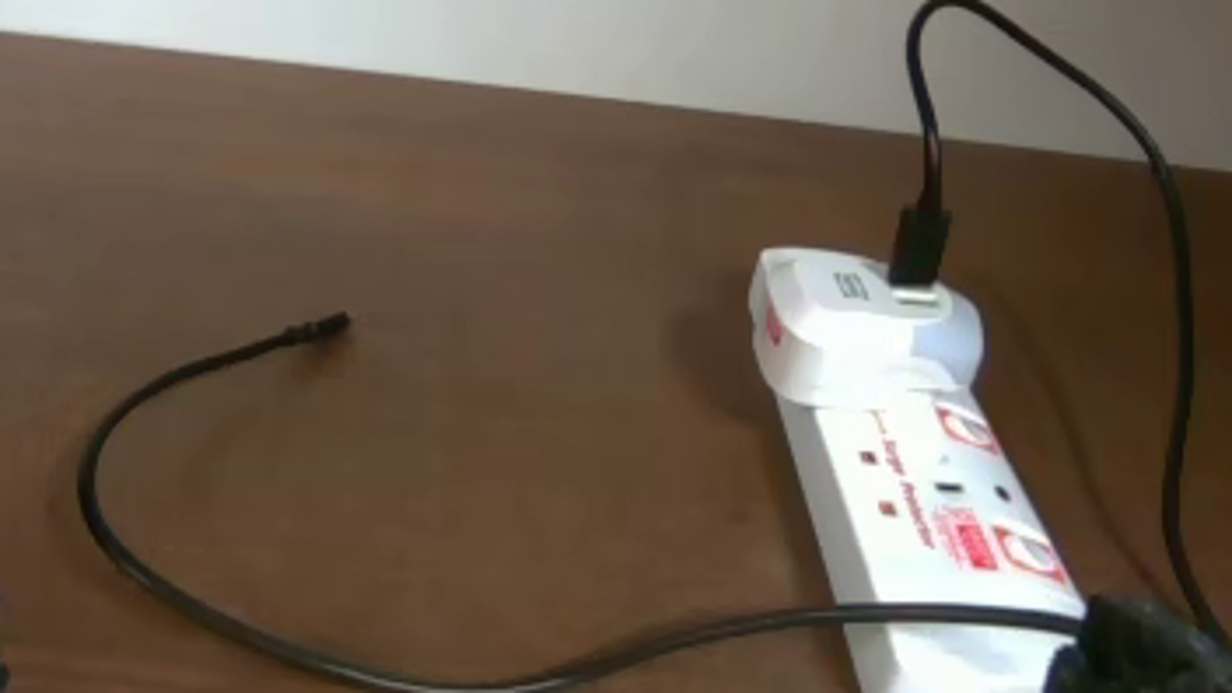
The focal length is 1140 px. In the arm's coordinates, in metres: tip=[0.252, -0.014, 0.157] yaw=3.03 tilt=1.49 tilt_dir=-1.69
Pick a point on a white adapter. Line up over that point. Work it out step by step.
White adapter: at (866, 348)
Where the gripper would land: below the picture
Error right in the picture ≈ 0.119 m
Error up in the picture ≈ 0.230 m
Picture right, in the arm's axes = (cos(yaw), sin(yaw)) = (cos(3.03), sin(3.03)) = (-0.994, 0.111)
Picture up, in the arm's axes = (-sin(yaw), cos(yaw)) = (-0.111, -0.994)
Move = error right * picture right + error up * picture up = 0.119 * (-0.994, 0.111) + 0.230 * (-0.111, -0.994) = (-0.144, -0.215) m
Goal = tip + move = (0.252, -0.014) + (-0.144, -0.215) = (0.108, -0.229) m
Length of the move = sqrt((-0.144)^2 + (-0.215)^2) = 0.259 m
Lined up before moving (within 0.02 m)? 0.259 >= 0.02, so no
